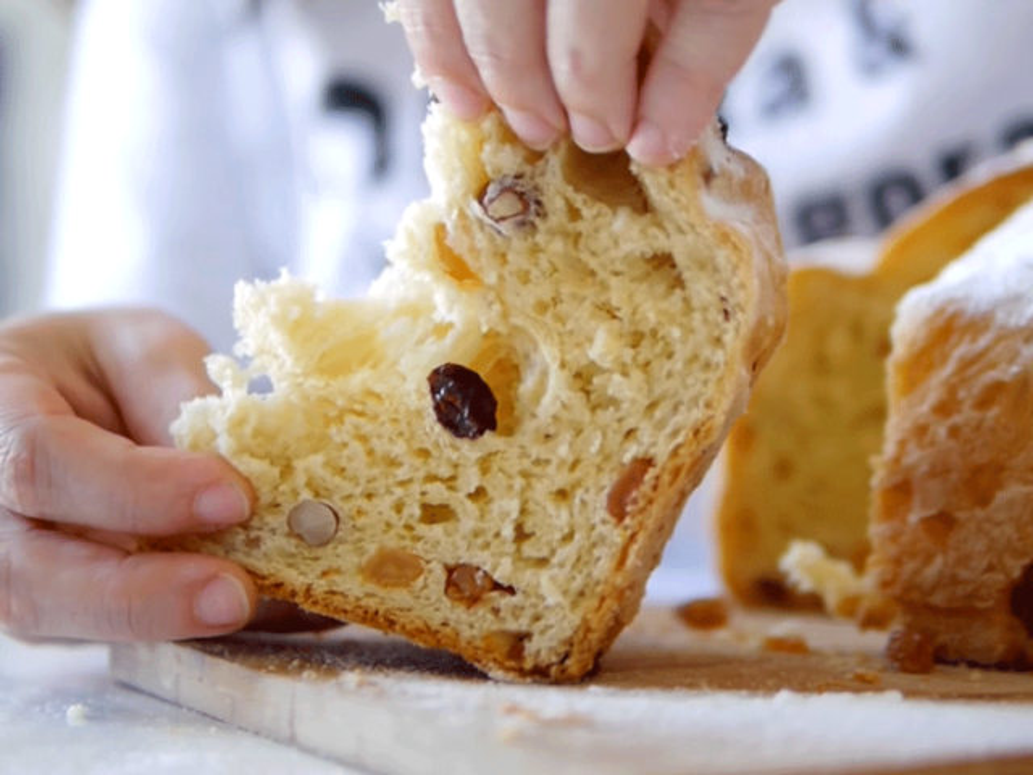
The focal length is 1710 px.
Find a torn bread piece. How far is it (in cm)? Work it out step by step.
Location: (501, 397)
Edge pixels: (263, 591), (762, 175)
Size in the image = sqrt((762 - 263)^2 + (591 - 175)^2) = 650 px
True size: about 10.9 cm
Distance = focal length * true size / size in the image = 1710 * 10.9 / 650 = 28.7 cm
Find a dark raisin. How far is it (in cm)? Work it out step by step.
Location: (462, 401)
Edge pixels: (438, 367), (485, 431)
Size in the image = sqrt((485 - 438)^2 + (431 - 367)^2) = 79 px
True size: about 1.3 cm
Distance = focal length * true size / size in the image = 1710 * 1.3 / 79 = 28.1 cm
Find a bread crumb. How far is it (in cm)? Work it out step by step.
Location: (835, 585)
Edge pixels: (786, 551), (890, 622)
Size in the image = sqrt((890 - 786)^2 + (622 - 551)^2) = 126 px
True size: about 2.9 cm
Distance = focal length * true size / size in the image = 1710 * 2.9 / 126 = 39.4 cm
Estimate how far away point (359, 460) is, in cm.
28.8
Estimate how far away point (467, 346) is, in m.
0.288
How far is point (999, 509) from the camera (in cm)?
31.7
